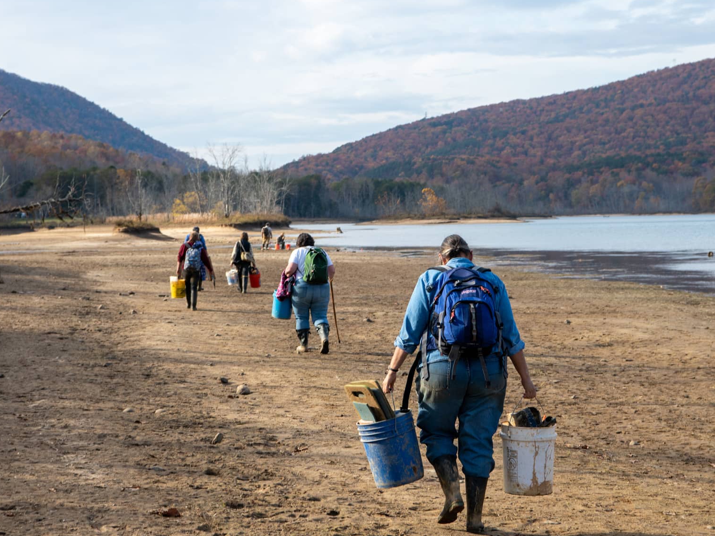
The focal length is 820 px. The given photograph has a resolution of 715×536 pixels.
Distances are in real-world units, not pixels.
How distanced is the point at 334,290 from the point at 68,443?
1599 centimetres

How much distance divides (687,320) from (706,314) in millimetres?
1273

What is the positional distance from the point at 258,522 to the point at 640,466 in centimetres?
334

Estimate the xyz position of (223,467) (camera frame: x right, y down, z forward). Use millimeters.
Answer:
(-1045, 1552, 6426)

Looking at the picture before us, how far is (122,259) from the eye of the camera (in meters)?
36.9

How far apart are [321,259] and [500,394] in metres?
6.93

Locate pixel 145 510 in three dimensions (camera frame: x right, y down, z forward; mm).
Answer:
(-1350, 1546, 5276)

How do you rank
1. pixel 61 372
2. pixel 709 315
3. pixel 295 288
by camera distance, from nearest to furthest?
pixel 61 372
pixel 295 288
pixel 709 315

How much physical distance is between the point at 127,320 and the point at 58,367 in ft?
17.4

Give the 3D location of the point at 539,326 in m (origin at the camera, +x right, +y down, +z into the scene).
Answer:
(3.46, 1.11, 15.68)

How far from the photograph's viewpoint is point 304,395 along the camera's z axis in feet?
30.3

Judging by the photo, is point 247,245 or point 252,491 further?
point 247,245

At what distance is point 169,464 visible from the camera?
252 inches

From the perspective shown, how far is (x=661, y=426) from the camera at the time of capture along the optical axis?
27.0 feet

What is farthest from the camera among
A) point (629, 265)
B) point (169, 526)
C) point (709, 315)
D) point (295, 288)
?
point (629, 265)

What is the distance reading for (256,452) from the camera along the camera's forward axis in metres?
6.89

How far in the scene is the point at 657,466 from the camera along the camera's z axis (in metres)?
6.80

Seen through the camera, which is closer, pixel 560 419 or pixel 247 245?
pixel 560 419

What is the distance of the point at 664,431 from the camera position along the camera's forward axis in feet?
26.3

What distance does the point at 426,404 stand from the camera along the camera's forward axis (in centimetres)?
501

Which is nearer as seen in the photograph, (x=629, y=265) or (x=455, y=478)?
(x=455, y=478)

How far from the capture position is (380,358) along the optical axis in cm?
1189

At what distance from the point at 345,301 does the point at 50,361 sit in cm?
991
